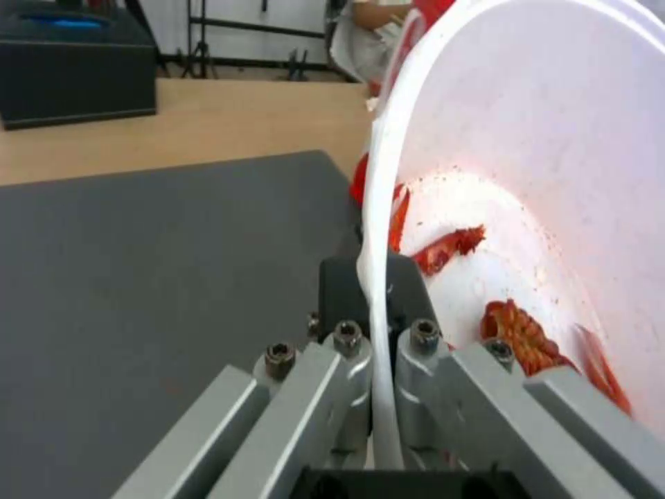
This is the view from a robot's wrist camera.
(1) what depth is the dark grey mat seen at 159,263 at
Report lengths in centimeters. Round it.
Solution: Roughly 38 cm.
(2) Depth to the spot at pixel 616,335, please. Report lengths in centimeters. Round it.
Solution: Roughly 21 cm.
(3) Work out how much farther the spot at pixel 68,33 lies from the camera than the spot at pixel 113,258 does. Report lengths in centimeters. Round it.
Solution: Roughly 11 cm.
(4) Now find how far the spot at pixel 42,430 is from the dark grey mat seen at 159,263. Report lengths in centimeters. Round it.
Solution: Roughly 16 cm.
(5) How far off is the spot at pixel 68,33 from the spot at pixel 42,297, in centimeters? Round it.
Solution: Roughly 32 cm.
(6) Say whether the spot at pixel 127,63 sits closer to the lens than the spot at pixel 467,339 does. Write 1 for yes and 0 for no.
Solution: 0
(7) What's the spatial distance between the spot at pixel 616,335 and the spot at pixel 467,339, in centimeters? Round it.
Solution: Roughly 10 cm.
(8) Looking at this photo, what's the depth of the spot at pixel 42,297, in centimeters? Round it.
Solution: Roughly 32 cm.
